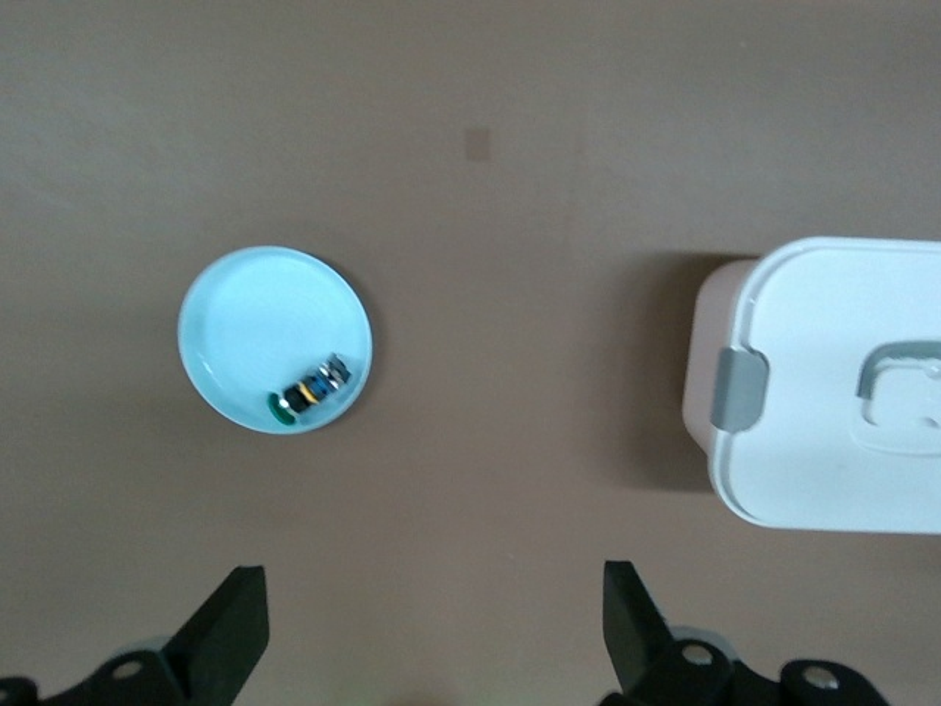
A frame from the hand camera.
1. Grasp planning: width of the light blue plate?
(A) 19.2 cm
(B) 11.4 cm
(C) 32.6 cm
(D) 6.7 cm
(A)
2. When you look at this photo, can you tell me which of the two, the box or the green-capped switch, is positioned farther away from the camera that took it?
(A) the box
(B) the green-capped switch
(B)
